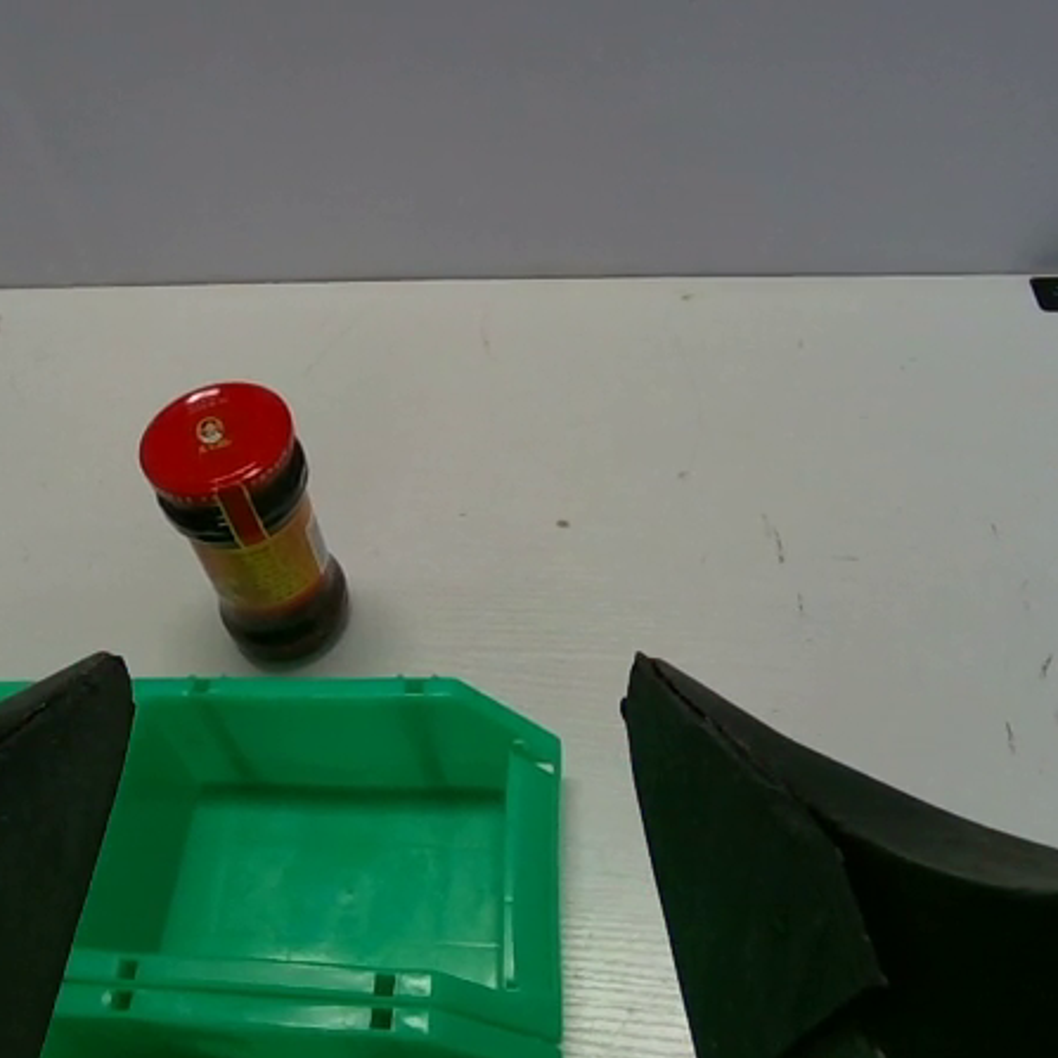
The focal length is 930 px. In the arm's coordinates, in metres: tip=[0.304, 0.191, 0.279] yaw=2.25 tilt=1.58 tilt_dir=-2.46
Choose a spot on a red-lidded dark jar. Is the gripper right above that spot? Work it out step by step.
Red-lidded dark jar: pixel (221, 455)
Going straight down, the gripper lands at: (495, 1021)
Gap right in the picture ≈ -0.096 m
Gap up in the picture ≈ 0.197 m
Picture right, in the arm's axes = (cos(yaw), sin(yaw)) = (cos(2.25), sin(2.25)) = (-0.628, 0.778)
Picture up, in the arm's axes = (-sin(yaw), cos(yaw)) = (-0.778, -0.628)
Move = gap right × picture right + gap up × picture up = -0.096 × (-0.628, 0.778) + 0.197 × (-0.778, -0.628) = (-0.093, -0.198) m
Target = tip + move = (0.304, 0.191) + (-0.093, -0.198) = (0.211, -0.007) m
Length of the move = √((-0.093)² + (-0.198)²) = 0.219 m
Lined up (within 0.02 m)? 0.219 ≥ 0.02, so no
